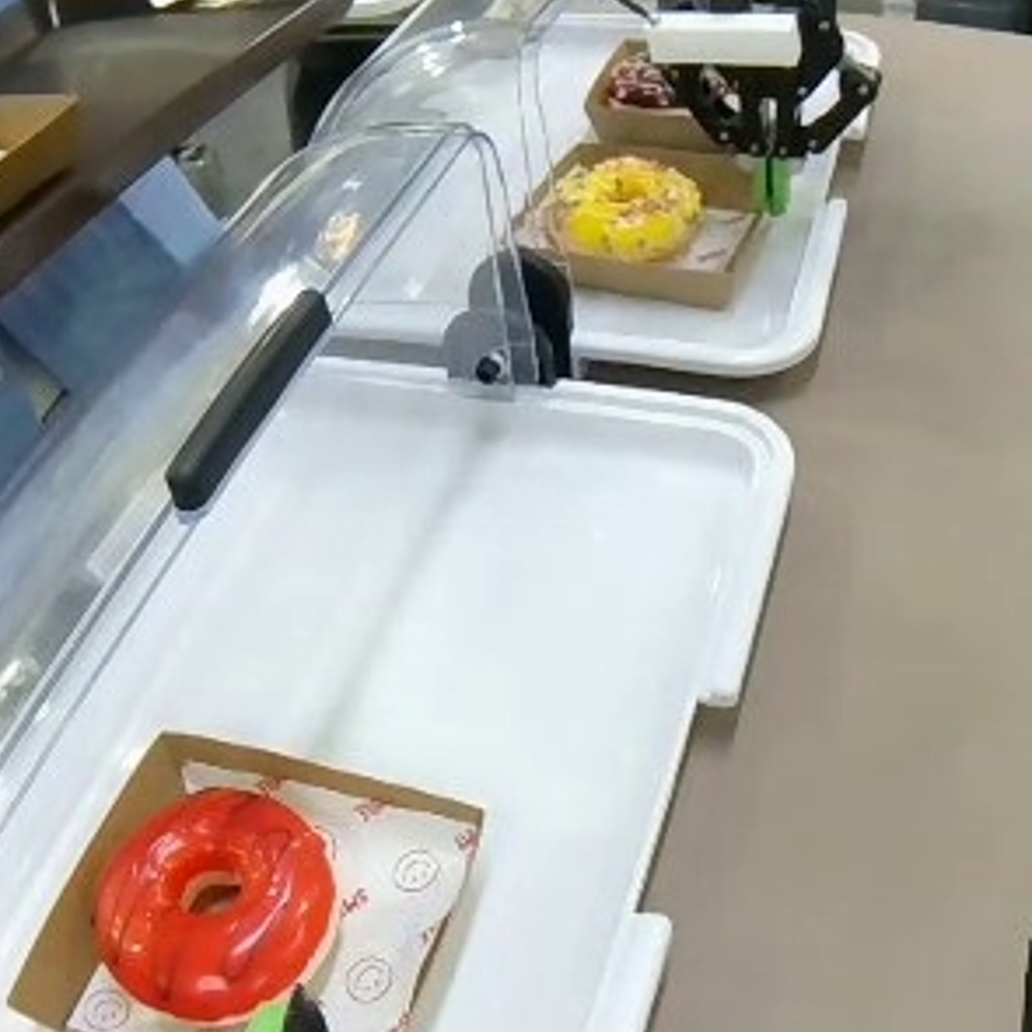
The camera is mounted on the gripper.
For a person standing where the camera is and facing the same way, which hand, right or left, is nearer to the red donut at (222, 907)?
left
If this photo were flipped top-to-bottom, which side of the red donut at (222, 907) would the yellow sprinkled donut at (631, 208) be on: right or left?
right
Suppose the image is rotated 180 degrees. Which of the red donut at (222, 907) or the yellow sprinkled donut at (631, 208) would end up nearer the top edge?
the red donut
